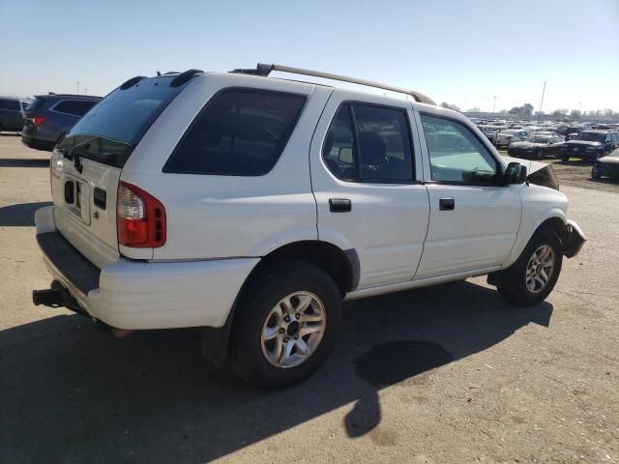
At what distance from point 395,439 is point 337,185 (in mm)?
1554

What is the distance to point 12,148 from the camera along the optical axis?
57.9 ft

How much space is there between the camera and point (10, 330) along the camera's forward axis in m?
3.71

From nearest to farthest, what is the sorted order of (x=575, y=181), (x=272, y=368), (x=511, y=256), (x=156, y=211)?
1. (x=156, y=211)
2. (x=272, y=368)
3. (x=511, y=256)
4. (x=575, y=181)

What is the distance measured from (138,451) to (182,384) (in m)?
0.68

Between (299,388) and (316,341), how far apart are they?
320 millimetres

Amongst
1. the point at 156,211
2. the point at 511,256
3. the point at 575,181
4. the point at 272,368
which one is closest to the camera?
the point at 156,211

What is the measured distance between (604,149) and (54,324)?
100ft

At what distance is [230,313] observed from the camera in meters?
2.80

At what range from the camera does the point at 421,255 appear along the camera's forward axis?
3744 mm

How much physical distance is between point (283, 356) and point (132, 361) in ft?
3.61

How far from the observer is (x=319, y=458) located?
256 cm

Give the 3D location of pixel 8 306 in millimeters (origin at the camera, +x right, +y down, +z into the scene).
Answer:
(-2505, 623, 4090)

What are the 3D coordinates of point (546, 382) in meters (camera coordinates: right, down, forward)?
(1.68, 1.07, 3.49)

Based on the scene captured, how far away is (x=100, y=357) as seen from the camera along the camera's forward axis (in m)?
3.42

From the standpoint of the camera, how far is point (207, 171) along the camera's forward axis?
2672 millimetres

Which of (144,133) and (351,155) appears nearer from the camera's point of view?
(144,133)

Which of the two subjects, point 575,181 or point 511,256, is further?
point 575,181

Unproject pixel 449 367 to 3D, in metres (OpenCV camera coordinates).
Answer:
(1.03, 1.00, 3.62)

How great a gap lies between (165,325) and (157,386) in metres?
0.72

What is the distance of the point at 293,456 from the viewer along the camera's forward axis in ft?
8.40

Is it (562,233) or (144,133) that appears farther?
(562,233)

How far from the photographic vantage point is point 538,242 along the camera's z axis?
4801 mm
